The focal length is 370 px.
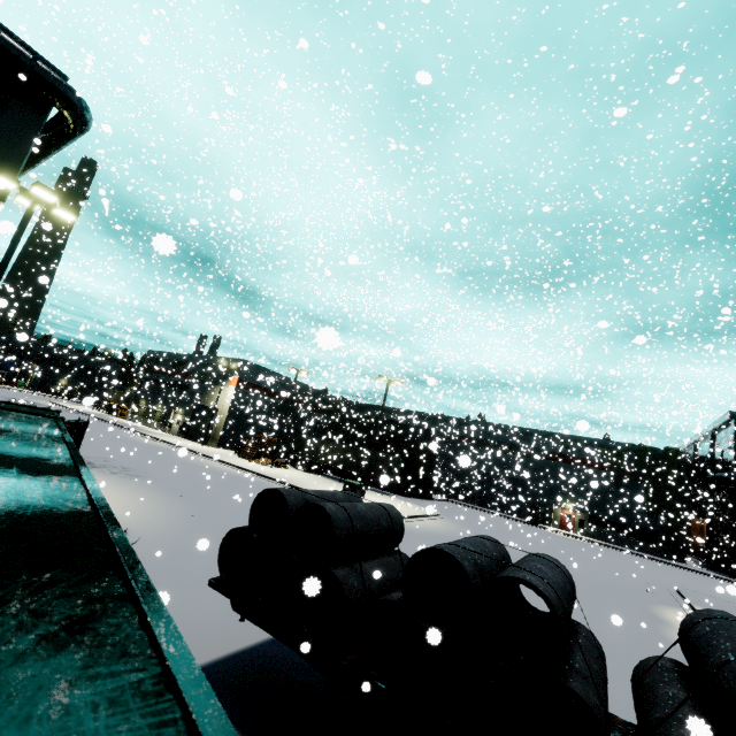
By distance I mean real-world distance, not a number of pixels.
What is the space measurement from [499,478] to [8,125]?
50501mm

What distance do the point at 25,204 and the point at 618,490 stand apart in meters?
52.0

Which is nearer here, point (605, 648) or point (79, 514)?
point (79, 514)

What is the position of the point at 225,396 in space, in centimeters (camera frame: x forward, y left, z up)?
(4488, 1732, -344)

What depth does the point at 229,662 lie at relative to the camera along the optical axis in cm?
639

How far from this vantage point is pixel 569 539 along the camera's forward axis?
3650cm

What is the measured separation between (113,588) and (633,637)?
57.1 ft

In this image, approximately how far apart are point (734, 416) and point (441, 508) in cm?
3084

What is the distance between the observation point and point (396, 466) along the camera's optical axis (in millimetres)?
39250

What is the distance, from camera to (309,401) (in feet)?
183

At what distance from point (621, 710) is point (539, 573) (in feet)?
22.5

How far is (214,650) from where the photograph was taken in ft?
21.8

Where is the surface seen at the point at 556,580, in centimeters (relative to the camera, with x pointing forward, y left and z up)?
(448, -229, -258)

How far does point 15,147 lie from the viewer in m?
13.2

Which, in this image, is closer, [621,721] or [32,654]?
[32,654]

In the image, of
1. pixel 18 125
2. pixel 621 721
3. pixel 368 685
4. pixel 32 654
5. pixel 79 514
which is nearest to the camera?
pixel 32 654

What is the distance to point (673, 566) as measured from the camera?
34312 millimetres

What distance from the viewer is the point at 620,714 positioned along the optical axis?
764cm

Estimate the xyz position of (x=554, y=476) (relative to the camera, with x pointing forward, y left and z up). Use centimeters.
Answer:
(4359, -2214, -1287)

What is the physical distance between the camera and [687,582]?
2714 centimetres

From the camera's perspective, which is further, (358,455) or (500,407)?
(358,455)

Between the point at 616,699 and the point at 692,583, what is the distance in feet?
91.4

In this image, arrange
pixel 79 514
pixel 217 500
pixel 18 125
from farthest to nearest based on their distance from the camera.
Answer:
1. pixel 217 500
2. pixel 18 125
3. pixel 79 514
